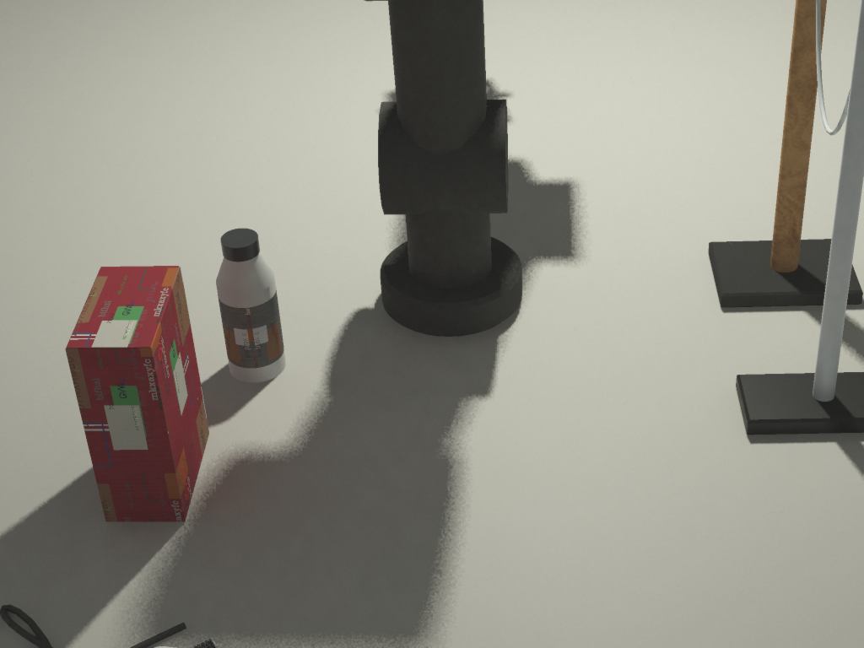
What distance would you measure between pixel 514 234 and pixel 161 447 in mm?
474

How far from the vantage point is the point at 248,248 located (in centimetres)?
117.7

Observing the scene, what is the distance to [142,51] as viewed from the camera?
5.883 ft

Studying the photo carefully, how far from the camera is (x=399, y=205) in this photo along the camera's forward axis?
1225 millimetres

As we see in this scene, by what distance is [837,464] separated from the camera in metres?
1.120

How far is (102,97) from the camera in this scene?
1.696m

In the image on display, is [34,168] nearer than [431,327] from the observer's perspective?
No

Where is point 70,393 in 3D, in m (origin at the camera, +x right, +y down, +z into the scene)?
(-0.301, 0.058, 1.239)

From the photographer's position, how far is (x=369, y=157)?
1549 mm

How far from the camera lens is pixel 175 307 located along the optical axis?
3.536ft

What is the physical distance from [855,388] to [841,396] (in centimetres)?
1.7

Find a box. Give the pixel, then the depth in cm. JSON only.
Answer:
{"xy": [139, 392], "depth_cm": 103.4}

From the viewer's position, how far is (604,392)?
120.5 cm

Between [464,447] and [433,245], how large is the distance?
0.191 m

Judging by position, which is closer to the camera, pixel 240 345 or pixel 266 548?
pixel 266 548

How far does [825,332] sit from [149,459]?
1.675 ft

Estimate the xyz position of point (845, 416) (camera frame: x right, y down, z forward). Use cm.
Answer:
(31.7, 7.1, 114.2)
